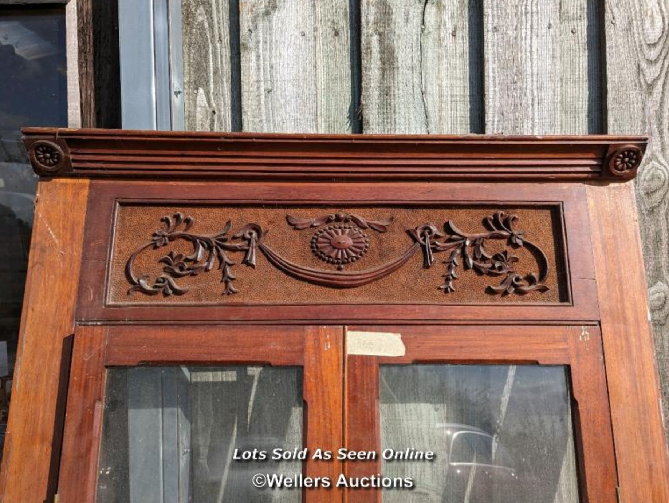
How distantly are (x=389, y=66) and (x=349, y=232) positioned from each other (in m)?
0.51

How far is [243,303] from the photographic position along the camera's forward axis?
4.17 ft

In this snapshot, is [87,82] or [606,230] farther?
[87,82]

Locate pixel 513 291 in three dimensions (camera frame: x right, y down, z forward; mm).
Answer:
(367, 83, 1295)

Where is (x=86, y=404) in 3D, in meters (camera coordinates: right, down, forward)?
(-0.48, 0.30, 1.21)

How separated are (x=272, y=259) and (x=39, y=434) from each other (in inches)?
21.9

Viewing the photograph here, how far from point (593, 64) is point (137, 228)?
1.17m

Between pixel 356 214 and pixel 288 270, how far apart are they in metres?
0.19

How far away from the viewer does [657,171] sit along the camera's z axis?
1.55 metres

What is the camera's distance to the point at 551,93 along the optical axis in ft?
5.16

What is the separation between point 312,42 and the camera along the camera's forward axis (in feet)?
5.21

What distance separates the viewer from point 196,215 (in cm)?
132

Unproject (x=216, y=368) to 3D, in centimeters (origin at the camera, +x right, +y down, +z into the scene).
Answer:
(-24, 23, 126)

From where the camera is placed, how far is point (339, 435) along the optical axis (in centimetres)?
121

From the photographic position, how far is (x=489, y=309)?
1.27 m

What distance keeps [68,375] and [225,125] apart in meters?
0.71

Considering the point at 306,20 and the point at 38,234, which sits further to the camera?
the point at 306,20

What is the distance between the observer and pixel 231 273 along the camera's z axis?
130 centimetres

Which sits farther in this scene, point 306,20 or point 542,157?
point 306,20

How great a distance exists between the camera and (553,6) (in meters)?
1.59

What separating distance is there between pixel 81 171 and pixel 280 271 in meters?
0.46
